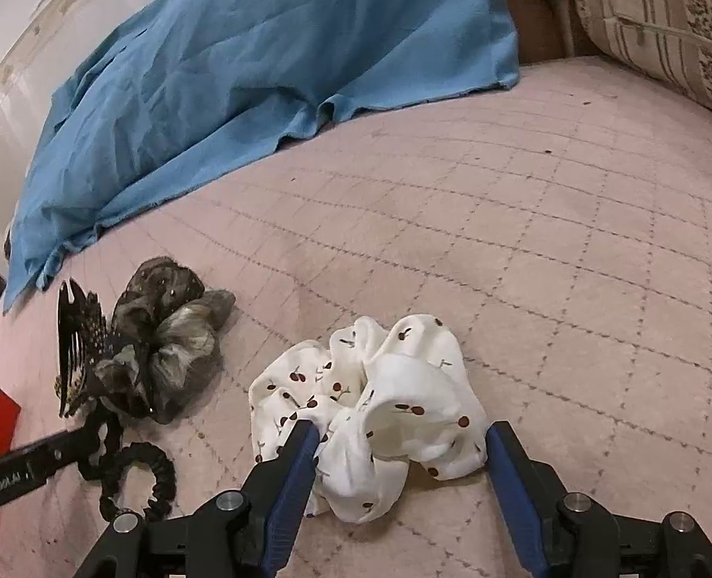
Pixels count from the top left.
(1) Which is at less depth: point (330, 148) or point (488, 501)?
Solution: point (488, 501)
(2) If you stretched a string from point (488, 501) straight to point (563, 135), how long would it be, in cm? Number only.
Solution: 26.7
(3) Find which of point (563, 135) and point (130, 314) lies farther from the camera.
Solution: point (563, 135)
(4) Checking: how far is point (413, 345) from point (330, 148), in cm? Number only.
Solution: 28.4
(5) distance from camera to point (413, 345), in cm? Number only.
Solution: 12.7
(6) Distance of point (206, 203) from the lens, in cm? Number only.
Solution: 37.7
(7) How far off is point (489, 20) from whoever took this picture, in cm? Number only.
Solution: 34.1
